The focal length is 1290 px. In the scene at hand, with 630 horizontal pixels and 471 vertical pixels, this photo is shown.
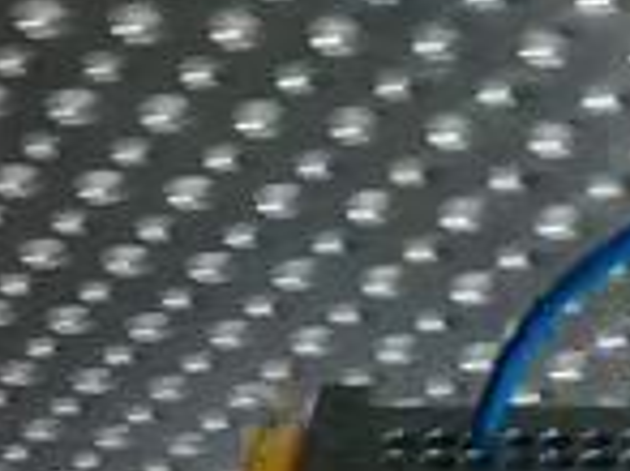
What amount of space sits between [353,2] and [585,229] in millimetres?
65

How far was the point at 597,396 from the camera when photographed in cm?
28.3

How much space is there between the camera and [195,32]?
25.7 cm

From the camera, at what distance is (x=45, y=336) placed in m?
0.33

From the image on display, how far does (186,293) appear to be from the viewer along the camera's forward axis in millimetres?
305

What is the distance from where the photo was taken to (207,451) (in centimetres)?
33.7

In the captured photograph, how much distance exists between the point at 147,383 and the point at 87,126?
75 millimetres

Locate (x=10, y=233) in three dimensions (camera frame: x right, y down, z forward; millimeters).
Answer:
(-68, 0, 307)

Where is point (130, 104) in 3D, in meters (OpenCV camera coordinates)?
(-0.037, -0.027, 0.273)

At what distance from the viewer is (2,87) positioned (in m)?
0.28

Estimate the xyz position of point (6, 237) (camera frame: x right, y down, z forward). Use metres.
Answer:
(-0.070, 0.001, 0.308)

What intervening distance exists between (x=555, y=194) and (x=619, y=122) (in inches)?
0.87

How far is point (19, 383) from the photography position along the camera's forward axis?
0.34 metres

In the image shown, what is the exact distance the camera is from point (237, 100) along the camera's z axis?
0.26 meters

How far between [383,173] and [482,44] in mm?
38

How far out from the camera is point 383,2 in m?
0.24

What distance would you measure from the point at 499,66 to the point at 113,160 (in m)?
0.09
